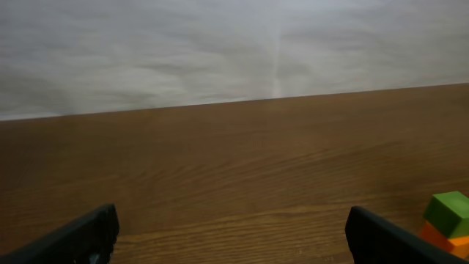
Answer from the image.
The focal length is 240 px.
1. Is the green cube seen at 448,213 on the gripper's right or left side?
Right.
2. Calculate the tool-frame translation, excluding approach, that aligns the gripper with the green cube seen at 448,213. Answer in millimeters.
191 mm right, 82 mm down.
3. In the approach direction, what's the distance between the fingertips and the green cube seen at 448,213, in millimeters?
Approx. 89 mm.
